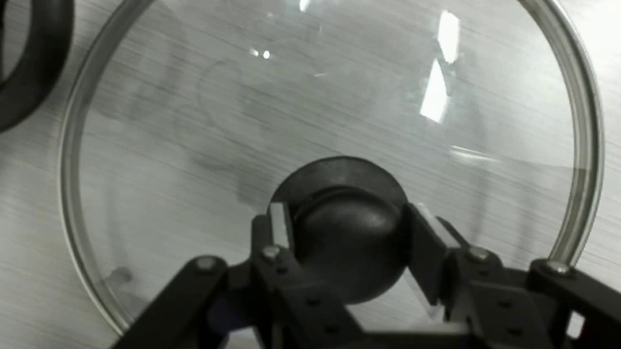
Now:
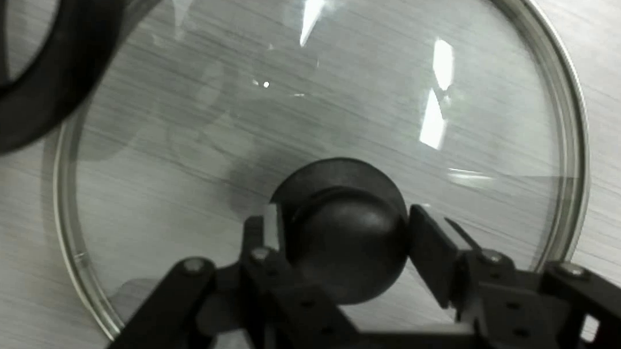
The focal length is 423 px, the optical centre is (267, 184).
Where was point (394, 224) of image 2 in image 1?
moved
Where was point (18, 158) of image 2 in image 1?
[27, 152]
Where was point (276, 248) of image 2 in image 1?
on the gripper
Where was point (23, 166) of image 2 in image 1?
[30, 159]
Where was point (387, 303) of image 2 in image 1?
hidden
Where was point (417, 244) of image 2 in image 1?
on the gripper
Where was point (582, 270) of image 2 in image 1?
on the gripper
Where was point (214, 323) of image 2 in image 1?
on the gripper
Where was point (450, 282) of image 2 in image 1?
on the gripper
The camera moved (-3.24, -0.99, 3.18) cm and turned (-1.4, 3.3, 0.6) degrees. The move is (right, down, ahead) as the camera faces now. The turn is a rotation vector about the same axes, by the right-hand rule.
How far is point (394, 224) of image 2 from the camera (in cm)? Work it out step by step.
Same point in image 1: it moved, so can't triangulate
Depth ≈ 15.1 cm
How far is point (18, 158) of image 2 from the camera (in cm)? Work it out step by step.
Same point in image 1: (27, 152)
Lens distortion: small
Corrected for the turn = (27, 152) rotated by (1.4, -3.3, -0.6) degrees = (-7, 143)
Shift in x = -7 - 18 = -25 px
Pixels from centre = -7 - 267 = -274 px
Depth = (focal length · move right - pixels from centre · move ahead) / shift = (423 · (-3.24) - (-274) · 3.18) / (-25) = (-1370.52 - (-871.32)) / (-25) = -499.2 / (-25) = 20.0 cm
